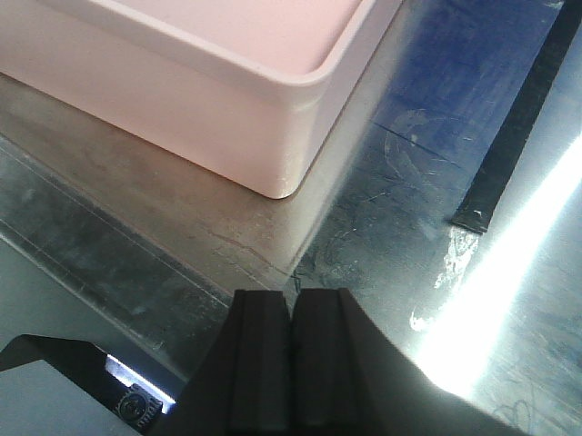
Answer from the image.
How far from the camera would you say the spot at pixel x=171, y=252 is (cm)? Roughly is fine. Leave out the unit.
21

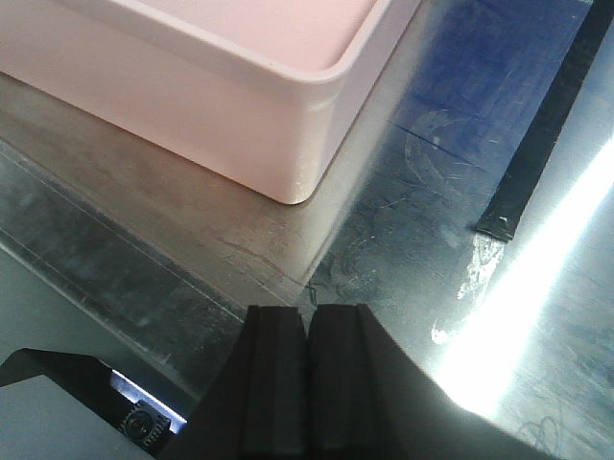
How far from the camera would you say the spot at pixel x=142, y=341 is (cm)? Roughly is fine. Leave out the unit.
19

